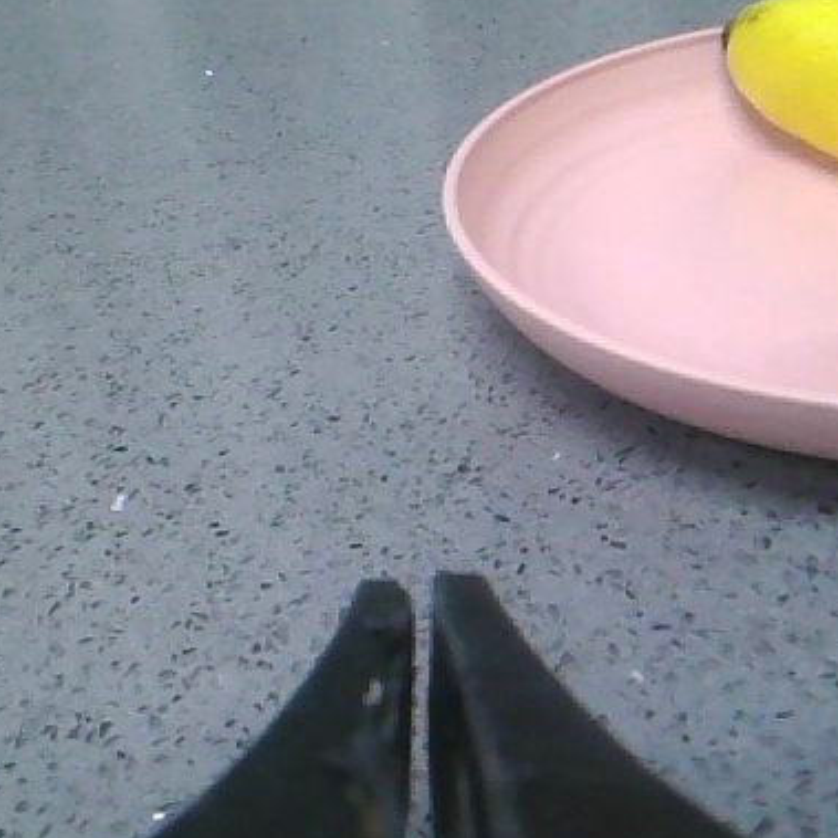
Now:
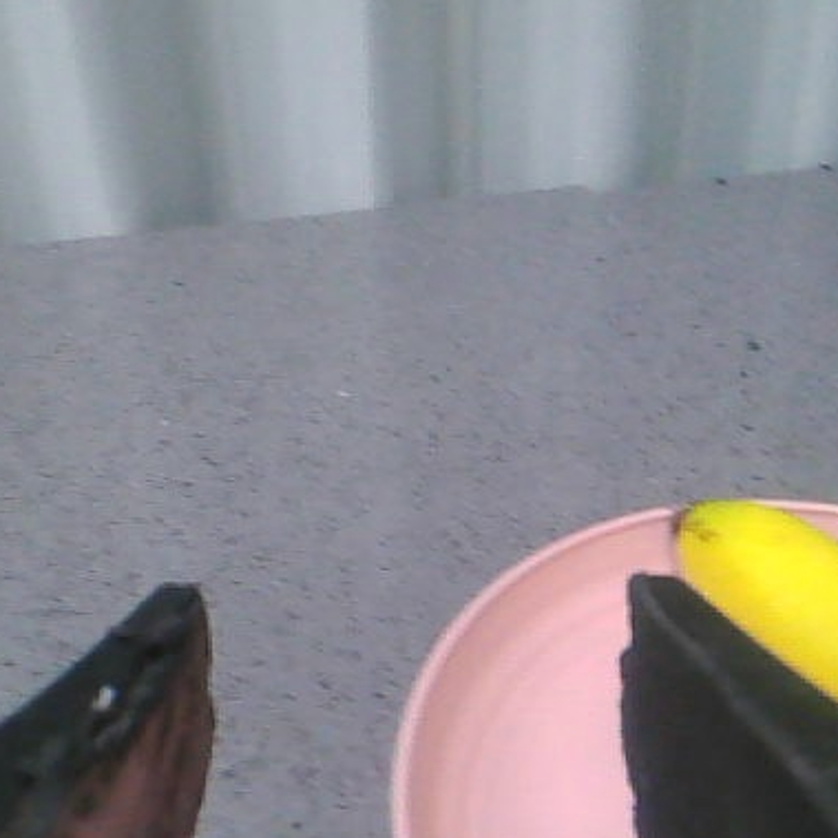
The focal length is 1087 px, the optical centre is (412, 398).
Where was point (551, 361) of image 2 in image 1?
[598, 7]
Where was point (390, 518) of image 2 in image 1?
[435, 113]
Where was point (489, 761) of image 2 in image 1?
[538, 225]
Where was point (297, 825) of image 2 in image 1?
[350, 293]
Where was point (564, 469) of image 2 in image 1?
hidden
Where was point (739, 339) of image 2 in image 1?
out of view
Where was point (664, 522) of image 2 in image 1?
[712, 42]
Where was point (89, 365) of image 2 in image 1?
[132, 47]
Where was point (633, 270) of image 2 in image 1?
out of view
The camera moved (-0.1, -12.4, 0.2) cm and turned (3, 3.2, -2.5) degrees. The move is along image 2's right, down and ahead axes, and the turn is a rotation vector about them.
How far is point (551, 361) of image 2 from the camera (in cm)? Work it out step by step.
In image 1: (598, 7)
Lens distortion: small
With the camera's turn undone = (598, 7) rotated by (-3, -3.2, 2.5) degrees = (549, 80)
Disparity in y = 80 - 361 = -281 px
Pixels from centre = 80 - 398 = -318 px
Depth = (focal length · move down - pixels from centre · move ahead) / disparity = (1087 · (-12.4) - (-318) · 0.2) / (-281) = (-13478.8 - (-63.6)) / (-281) = -13415.2 / (-281) = 47.7 cm
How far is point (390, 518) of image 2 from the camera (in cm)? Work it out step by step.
In image 1: (435, 113)
Lens distortion: small
With the camera's turn undone = (435, 113) rotated by (-3, -3.2, 2.5) degrees = (385, 173)
Disparity in y = 173 - 518 = -345 px
Pixels from centre = 173 - 398 = -225 px
Depth = (focal length · move down - pixels from centre · move ahead) / disparity = (1087 · (-12.4) - (-225) · 0.2) / (-345) = (-13478.8 - (-45)) / (-345) = -13433.8 / (-345) = 38.9 cm
